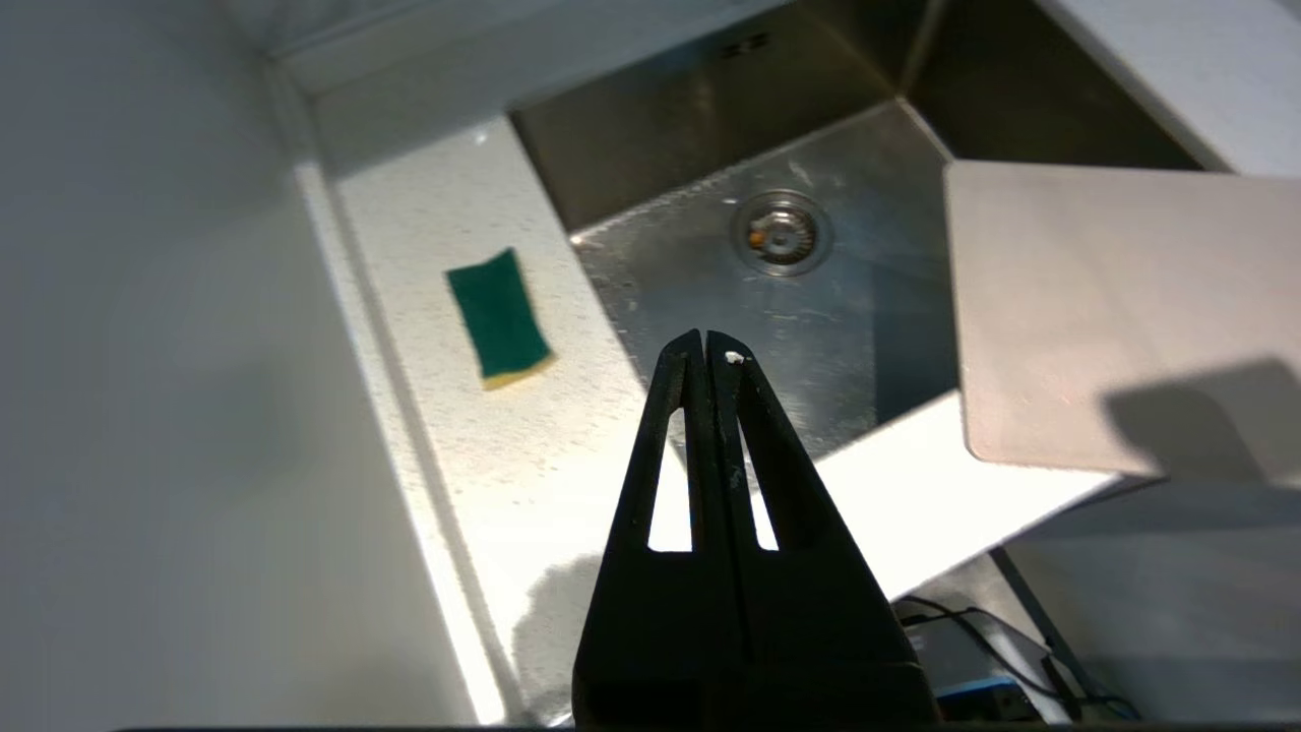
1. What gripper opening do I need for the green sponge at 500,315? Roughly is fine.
5 cm
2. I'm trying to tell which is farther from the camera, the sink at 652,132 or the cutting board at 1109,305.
the sink
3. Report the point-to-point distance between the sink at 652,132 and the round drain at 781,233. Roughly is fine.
20 cm
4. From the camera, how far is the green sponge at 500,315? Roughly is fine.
48 cm
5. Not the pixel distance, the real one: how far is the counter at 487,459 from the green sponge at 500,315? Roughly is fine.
10 cm
